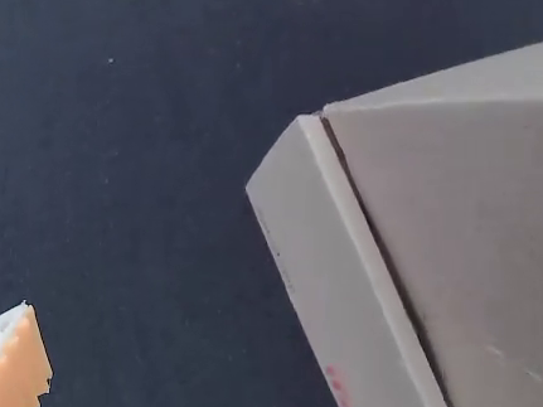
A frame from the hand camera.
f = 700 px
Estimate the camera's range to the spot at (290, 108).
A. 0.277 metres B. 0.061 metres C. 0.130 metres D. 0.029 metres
A

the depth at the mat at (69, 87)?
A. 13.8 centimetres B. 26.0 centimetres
B

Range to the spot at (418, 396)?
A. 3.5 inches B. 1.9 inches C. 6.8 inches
C

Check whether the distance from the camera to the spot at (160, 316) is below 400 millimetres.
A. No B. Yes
B

